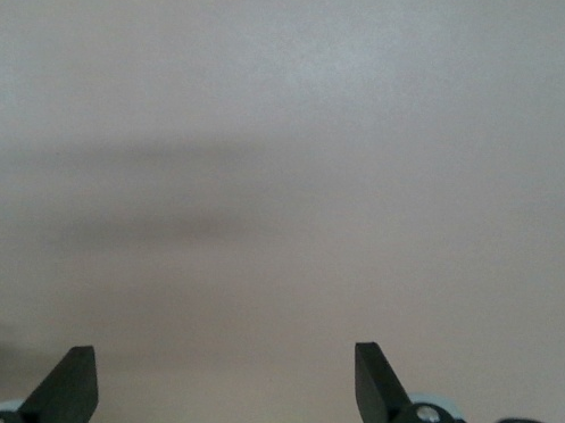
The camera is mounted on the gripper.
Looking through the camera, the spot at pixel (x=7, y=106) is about 21.6 inches away.
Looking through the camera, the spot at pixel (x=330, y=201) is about 23.6 inches away.
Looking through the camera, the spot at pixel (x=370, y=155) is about 23.1 inches away.
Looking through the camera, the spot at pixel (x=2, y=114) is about 21.7 inches away.
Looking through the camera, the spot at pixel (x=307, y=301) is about 25.0 inches away.
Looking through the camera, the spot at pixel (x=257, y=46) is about 21.4 inches away.
